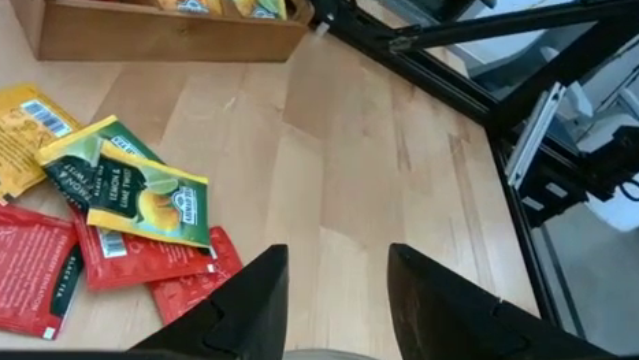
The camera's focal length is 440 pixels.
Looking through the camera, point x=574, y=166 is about 29.0 in away.
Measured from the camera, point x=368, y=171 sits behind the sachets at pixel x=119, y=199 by 7.3 in.
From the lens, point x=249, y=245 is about 12.3 in away.
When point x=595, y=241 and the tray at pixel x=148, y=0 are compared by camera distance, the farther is point x=595, y=241.
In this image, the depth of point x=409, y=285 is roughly 3.6 in.
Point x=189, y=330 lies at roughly 2.4 in from the camera.
